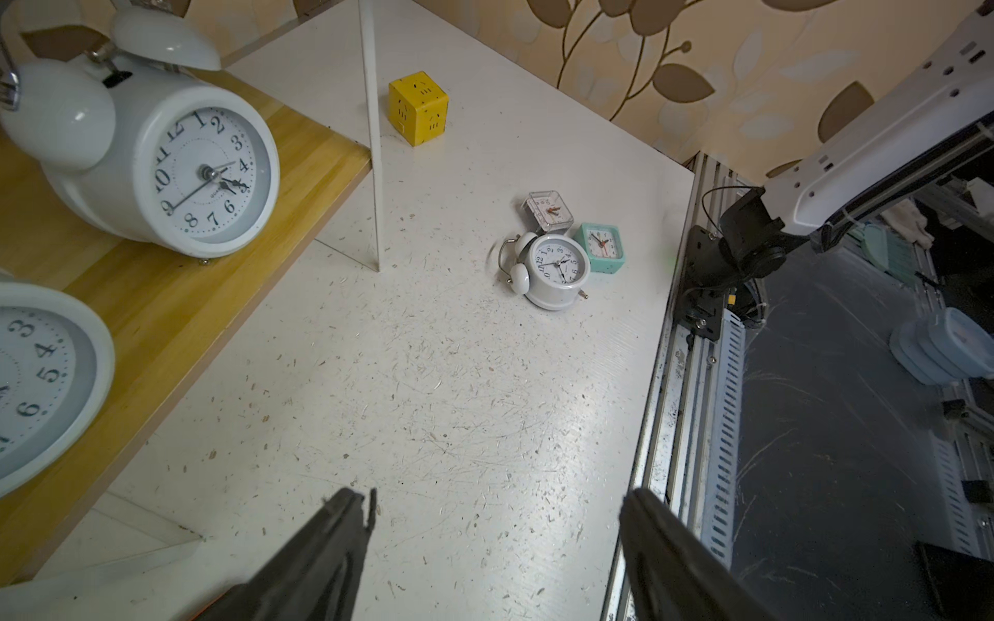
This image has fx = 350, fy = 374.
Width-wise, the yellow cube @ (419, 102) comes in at 9cm.
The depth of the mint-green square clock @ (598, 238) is 49cm.
